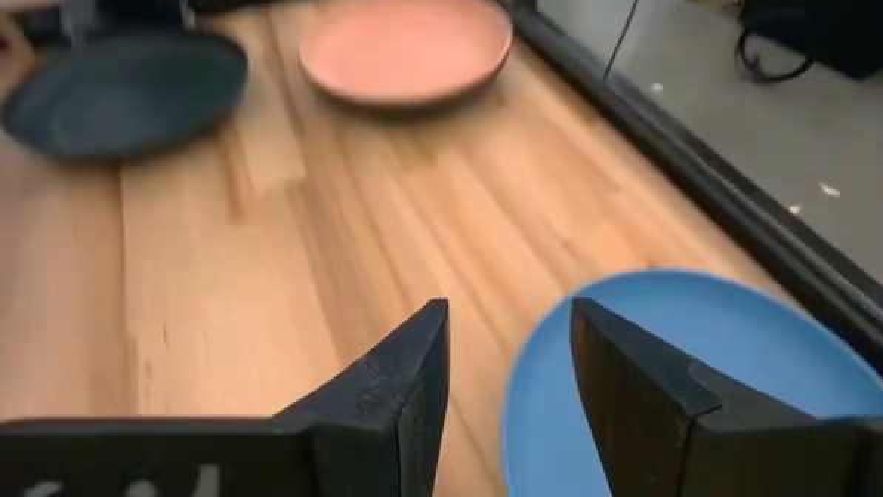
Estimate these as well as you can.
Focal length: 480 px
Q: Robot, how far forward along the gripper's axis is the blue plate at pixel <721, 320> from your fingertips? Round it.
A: Still 15 cm.
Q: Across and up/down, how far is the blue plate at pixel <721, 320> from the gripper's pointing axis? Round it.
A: The gripper should go 14 cm right and 9 cm down.
